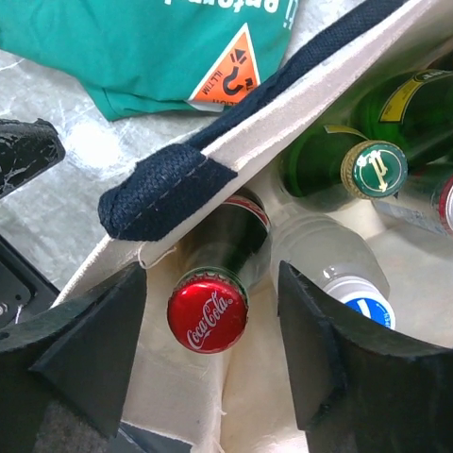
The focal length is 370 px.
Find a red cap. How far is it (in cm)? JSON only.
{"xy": [207, 304], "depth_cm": 12.2}
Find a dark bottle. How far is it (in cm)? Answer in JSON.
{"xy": [226, 252], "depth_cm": 15.4}
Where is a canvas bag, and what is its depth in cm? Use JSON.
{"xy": [207, 401], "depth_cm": 13.8}
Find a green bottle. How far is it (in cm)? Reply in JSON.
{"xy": [428, 110], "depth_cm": 21.2}
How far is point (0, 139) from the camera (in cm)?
9.5
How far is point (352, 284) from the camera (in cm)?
16.6
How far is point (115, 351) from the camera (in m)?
0.109
